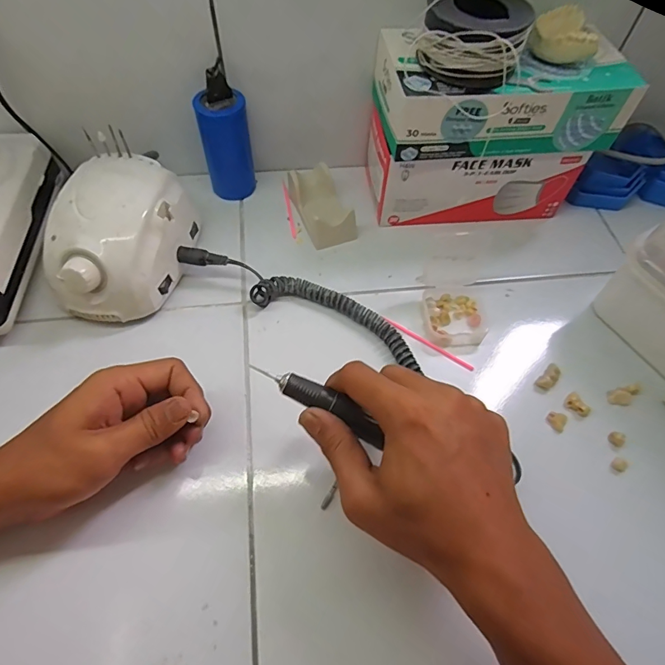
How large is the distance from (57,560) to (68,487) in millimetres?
73

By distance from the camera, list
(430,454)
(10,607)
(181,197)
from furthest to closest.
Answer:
1. (181,197)
2. (10,607)
3. (430,454)

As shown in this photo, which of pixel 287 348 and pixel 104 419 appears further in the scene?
pixel 287 348

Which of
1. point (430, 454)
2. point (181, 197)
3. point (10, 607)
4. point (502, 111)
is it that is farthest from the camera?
point (181, 197)

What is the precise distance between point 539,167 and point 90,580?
1.663 feet

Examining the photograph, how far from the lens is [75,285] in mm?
356

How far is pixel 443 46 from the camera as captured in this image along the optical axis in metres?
0.345

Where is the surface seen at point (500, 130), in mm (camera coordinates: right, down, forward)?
(145, -175, 383)

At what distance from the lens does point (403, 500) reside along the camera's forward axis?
228mm

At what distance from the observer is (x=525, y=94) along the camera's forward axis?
1.177 ft

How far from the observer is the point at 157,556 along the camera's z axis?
0.301 meters

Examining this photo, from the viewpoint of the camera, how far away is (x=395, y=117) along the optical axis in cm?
37.7

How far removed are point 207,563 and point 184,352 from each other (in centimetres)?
17.5

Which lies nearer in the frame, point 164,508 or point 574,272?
point 164,508

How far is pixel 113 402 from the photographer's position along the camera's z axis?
28.9 centimetres

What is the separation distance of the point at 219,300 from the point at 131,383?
0.465ft

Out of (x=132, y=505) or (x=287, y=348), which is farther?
(x=287, y=348)

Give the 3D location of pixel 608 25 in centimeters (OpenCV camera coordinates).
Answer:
(26.6, -29.5, 42.9)

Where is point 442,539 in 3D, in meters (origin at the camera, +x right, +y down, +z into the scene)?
(0.056, 0.106, 0.220)

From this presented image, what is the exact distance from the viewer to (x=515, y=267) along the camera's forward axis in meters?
0.445

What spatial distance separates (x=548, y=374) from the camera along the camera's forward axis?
0.379 m

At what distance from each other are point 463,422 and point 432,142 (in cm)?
25.9

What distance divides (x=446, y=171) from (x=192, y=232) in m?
0.255
